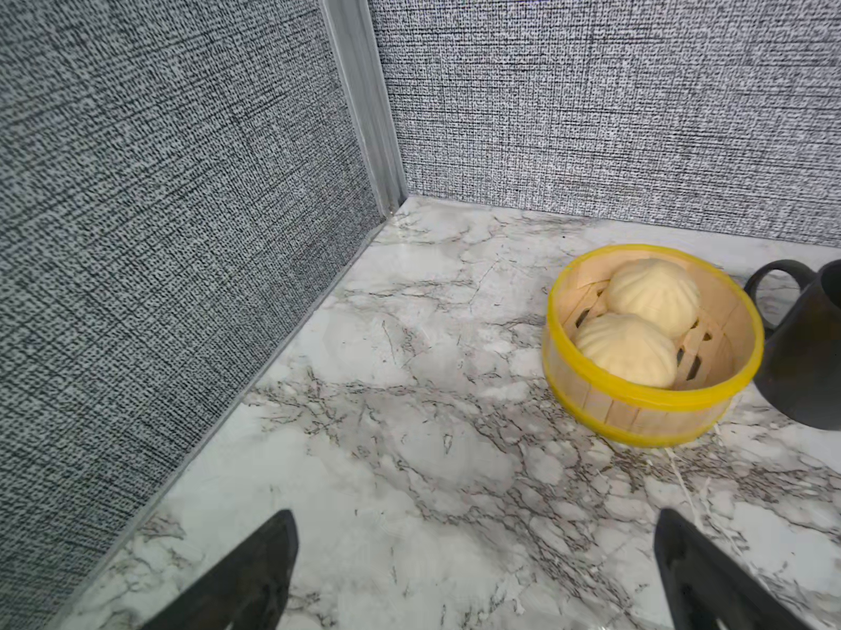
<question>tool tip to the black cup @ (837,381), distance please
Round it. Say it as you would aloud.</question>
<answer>twelve inches</answer>
